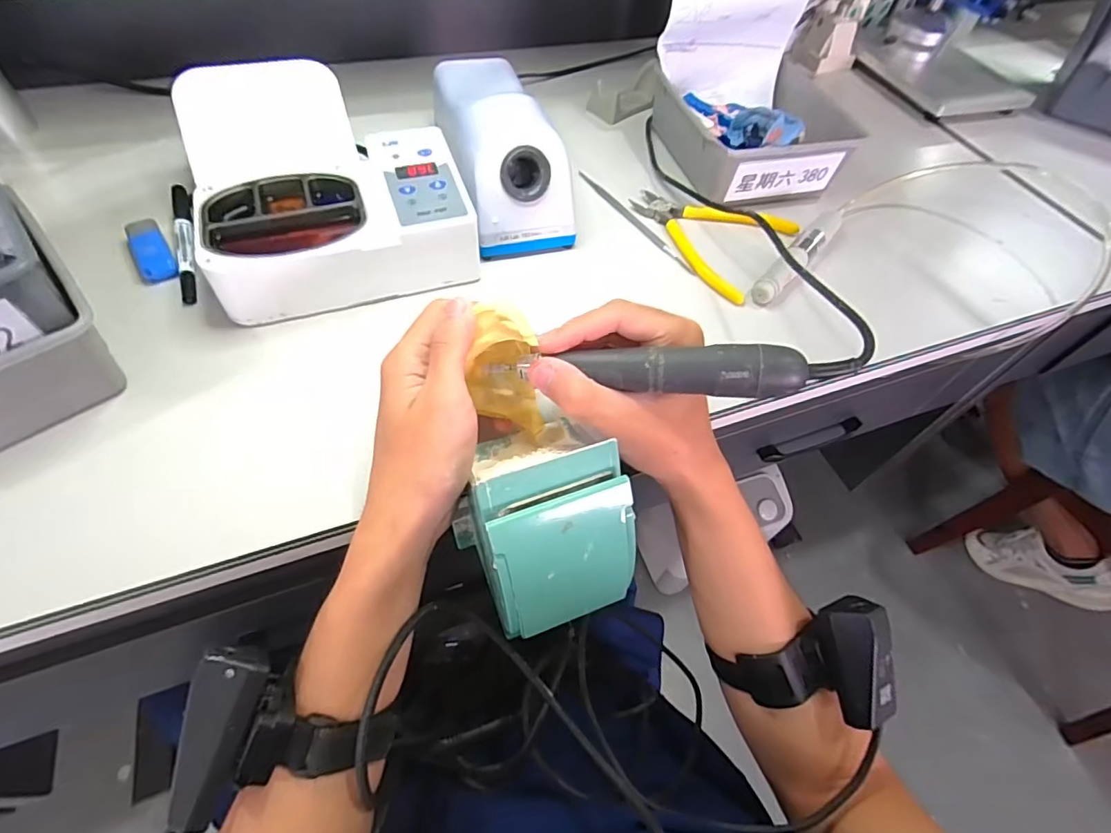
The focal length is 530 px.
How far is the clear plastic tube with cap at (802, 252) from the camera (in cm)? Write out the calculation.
Edges: (841, 209), (755, 304)
True size across the view ≈ 11.2 cm
Size in pixels = sqrt((841 - 755)^2 + (304 - 209)^2) = 128 px
Depth = focal length * true size / size in pixels = 530 * 11.2 / 128 = 46.4 cm
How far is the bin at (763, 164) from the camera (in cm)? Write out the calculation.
Edges: (662, 144), (862, 129)
True size across the view ≈ 20.3 cm
Size in pixels = sqrt((862 - 662)^2 + (144 - 129)^2) = 201 px
Depth = focal length * true size / size in pixels = 530 * 20.3 / 201 = 53.5 cm
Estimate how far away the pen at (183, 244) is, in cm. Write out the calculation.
Edges: (180, 185), (190, 305)
True size across the view ≈ 9.6 cm
Size in pixels = sqrt((190 - 180)^2 + (305 - 185)^2) = 120 px
Depth = focal length * true size / size in pixels = 530 * 9.6 / 120 = 42.4 cm
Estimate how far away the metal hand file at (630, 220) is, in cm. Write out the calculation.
Edges: (578, 172), (693, 272)
True size across the view ≈ 14.0 cm
Size in pixels = sqrt((693 - 578)^2 + (272 - 172)^2) = 152 px
Depth = focal length * true size / size in pixels = 530 * 14.0 / 152 = 48.8 cm
